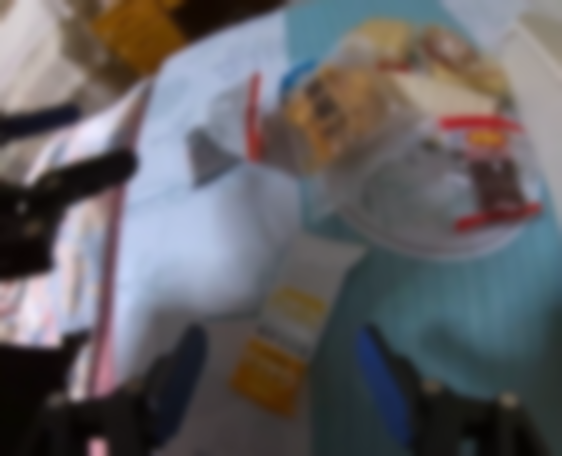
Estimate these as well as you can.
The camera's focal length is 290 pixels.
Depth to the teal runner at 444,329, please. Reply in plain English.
Depth: 154mm.
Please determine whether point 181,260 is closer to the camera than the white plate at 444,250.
no
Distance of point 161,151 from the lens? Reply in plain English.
About 303mm.
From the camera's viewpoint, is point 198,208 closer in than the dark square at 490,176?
no
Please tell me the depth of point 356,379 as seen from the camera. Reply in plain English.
Around 162mm.
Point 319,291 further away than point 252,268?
no
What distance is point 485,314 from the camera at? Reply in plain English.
Looks like 146mm.
